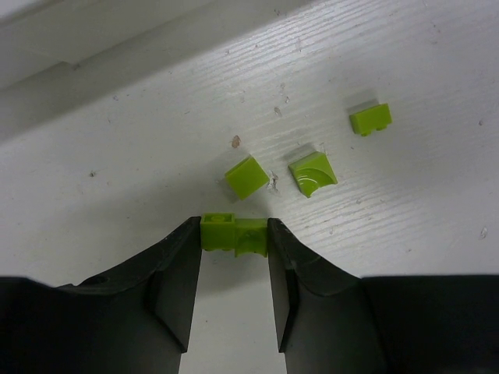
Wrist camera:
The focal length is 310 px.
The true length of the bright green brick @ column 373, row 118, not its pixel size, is 18 mm.
